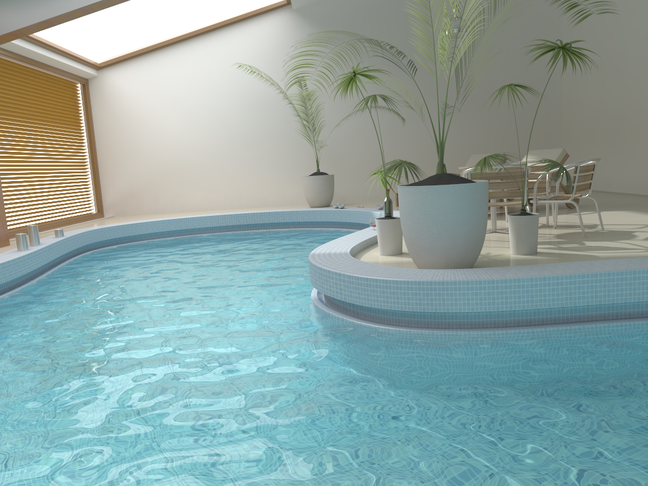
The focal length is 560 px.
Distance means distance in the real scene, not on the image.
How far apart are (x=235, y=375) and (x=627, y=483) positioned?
1.89m

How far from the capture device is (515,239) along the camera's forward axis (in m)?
4.61

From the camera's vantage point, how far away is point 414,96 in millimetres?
12145

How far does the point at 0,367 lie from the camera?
3.41 meters

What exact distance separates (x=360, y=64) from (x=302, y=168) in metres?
2.55

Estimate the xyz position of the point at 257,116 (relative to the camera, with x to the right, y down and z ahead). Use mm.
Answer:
(-1454, -2764, 12224)

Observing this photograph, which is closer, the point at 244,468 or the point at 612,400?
the point at 244,468

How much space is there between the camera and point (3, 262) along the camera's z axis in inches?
222

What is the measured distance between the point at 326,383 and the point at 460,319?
1168 millimetres

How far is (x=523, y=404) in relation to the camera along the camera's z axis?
96.3 inches

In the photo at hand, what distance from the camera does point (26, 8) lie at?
7.18 metres

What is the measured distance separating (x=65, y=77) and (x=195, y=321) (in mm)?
8962

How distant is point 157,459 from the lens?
7.13ft

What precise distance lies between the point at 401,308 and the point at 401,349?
0.40 m

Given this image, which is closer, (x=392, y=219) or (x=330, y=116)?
(x=392, y=219)

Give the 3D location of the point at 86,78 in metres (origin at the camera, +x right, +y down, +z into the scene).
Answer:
(-5.09, -3.53, 12.02)

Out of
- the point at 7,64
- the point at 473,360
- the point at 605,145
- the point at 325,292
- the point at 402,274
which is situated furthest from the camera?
the point at 605,145

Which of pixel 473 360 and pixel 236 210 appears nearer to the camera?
pixel 473 360

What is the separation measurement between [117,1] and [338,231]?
461cm

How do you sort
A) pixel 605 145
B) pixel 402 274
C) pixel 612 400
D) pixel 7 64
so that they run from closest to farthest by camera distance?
pixel 612 400, pixel 402 274, pixel 7 64, pixel 605 145

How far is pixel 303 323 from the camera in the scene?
155 inches

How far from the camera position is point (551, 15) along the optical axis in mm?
11902

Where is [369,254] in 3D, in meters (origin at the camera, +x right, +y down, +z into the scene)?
(0.42, 0.11, 5.12)
